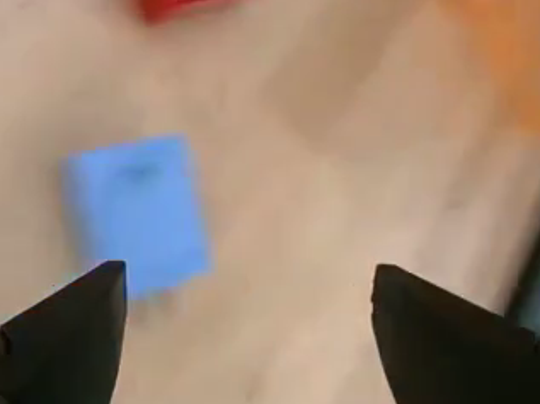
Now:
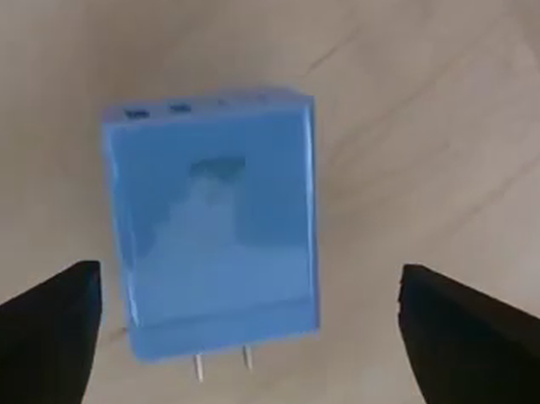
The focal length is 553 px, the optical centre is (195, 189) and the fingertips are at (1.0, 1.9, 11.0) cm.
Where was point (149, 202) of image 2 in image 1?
[108, 200]
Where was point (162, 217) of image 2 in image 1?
[116, 207]
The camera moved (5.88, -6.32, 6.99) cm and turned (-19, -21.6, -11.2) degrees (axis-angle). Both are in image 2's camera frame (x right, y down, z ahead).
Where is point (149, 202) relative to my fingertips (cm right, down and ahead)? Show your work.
Same point in image 1: (108, 200)
Lens distortion: small
With the camera's turn undone = (108, 200) rotated by (19, 21.6, 11.2) degrees = (340, 11)
Parallax in x = 340 − 149 = 191 px
Pixels from centre = 340 − 195 = 145 px
Depth = (focal length × move right − pixels from centre × move ahead) / parallax = (553 × 5.88 − 145 × 6.99) / 191 = (3251.64 − 1013.55) / 191 = 2238.09 / 191 = 11.7 cm
Right of the camera = (x − centre x) × depth / focal length = (149 − 195) × 11.7 / 553 = -1.0 cm
Down from the camera = (y − centre y) × depth / focal length = (202 − 189) × 11.7 / 553 = 0.3 cm
From the fingertips = (right, down, depth) − fingertips = (-1.0, 0.3, 11.7) − (1.0, 1.9, 11.0) = (-2.0, -1.6, 0.7) cm
Between the fingers? maybe
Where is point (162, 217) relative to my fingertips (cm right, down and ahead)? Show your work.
Same point in image 1: (116, 207)
Lens distortion: small
With the camera's turn undone = (116, 207) rotated by (19, 21.6, 11.2) degrees = (347, 21)
Parallax in y = 21 − 217 = -196 px
Pixels from centre = 21 − 189 = -168 px
Depth = (focal length × move down − pixels from centre × move ahead) / parallax = (553 × (-6.32) − (-168) × 6.99) / (-196) = (-3494.96 − (-1174.32)) / (-196) = -2320.64 / (-196) = 11.8 cm
Right of the camera = (x − centre x) × depth / focal length = (162 − 195) × 11.8 / 553 = -0.7 cm
Down from the camera = (y − centre y) × depth / focal length = (217 − 189) × 11.8 / 553 = 0.6 cm
From the fingertips = (right, down, depth) − fingertips = (-0.7, 0.6, 11.8) − (1.0, 1.9, 11.0) = (-1.7, -1.3, 0.8) cm
Between the fingers? maybe
